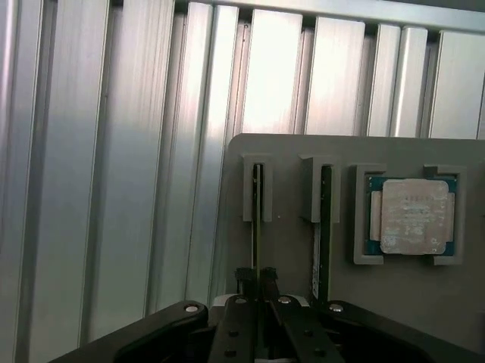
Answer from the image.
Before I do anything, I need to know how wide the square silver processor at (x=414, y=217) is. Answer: 1.5 inches.
